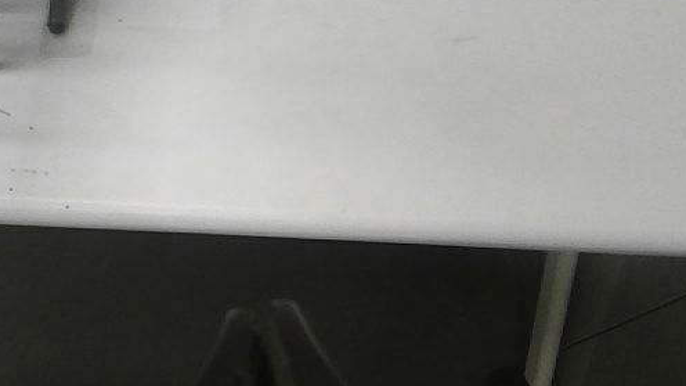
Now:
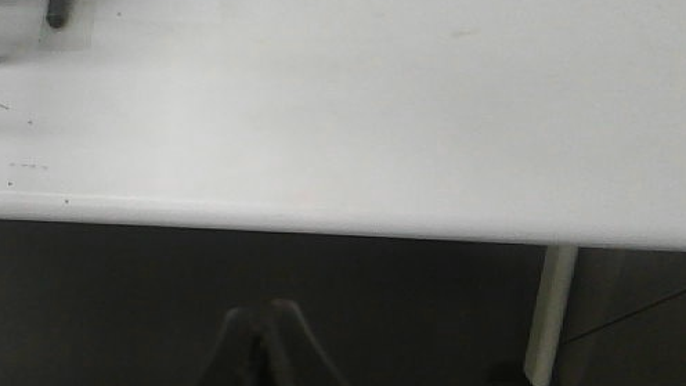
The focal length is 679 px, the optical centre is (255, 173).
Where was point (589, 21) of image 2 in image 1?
[589, 27]
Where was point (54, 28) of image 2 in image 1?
[55, 34]
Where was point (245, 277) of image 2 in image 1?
[246, 282]
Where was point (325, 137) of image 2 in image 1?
[325, 143]
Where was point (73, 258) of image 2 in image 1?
[74, 263]
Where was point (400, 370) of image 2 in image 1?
[401, 375]
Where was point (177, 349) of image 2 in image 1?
[178, 354]
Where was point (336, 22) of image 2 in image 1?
[336, 28]
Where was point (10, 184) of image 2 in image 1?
[11, 190]
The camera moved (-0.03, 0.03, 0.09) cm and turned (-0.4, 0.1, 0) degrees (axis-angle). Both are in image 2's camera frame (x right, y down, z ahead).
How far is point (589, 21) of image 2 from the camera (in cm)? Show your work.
In image 1: (589, 27)
Lens distortion: small
Without the rotation = (589, 27) rotated by (0.4, -0.1, 0) degrees = (588, 22)
Disparity in x = 588 - 589 = -1 px, too small to triangulate
Estimated depth ≈ 42.2 cm
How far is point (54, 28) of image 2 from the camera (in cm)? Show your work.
In image 1: (55, 34)
Lens distortion: small
Without the rotation = (55, 34) rotated by (0.4, -0.1, 0) degrees = (53, 29)
Disparity in x = 53 - 54 = -1 px, too small to triangulate
Estimated depth ≈ 40.8 cm
